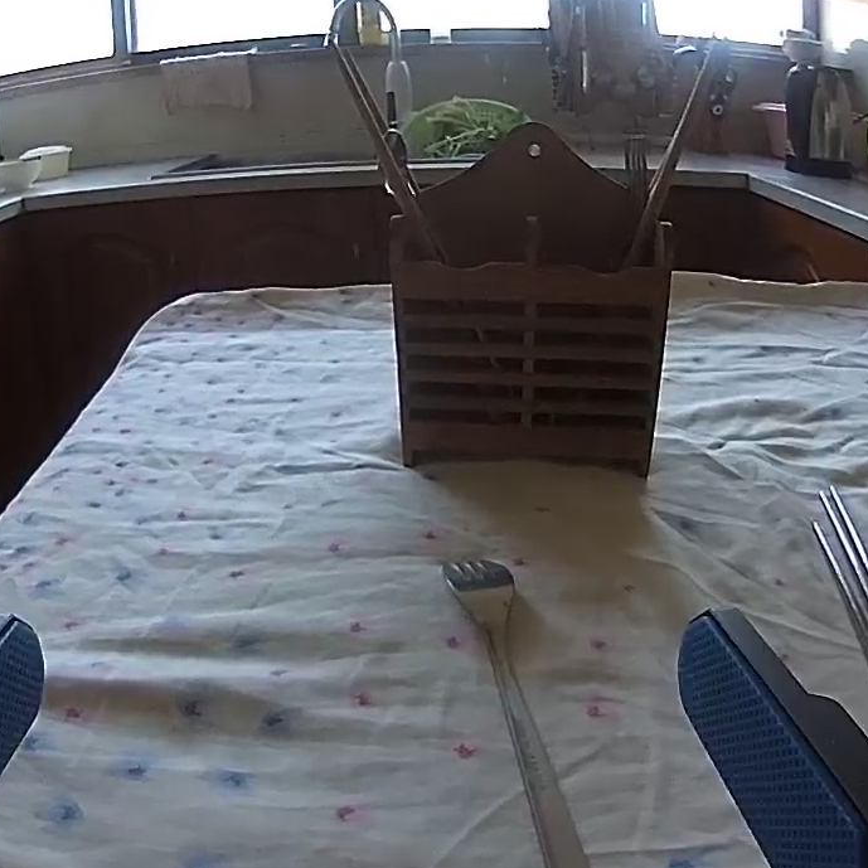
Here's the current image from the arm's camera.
Input: How far is the metal fork @ 485,586 from me, looking through this camera? I need it in centimetres.
Output: 31.4 cm.
Input: How far is the wooden slatted utensil holder from me, looking through this camera? I need it in centimetres.
Output: 39.8 cm.
Input: How much is the width of the wooden slatted utensil holder? I need it in centimetres.
Output: 14.4 cm.
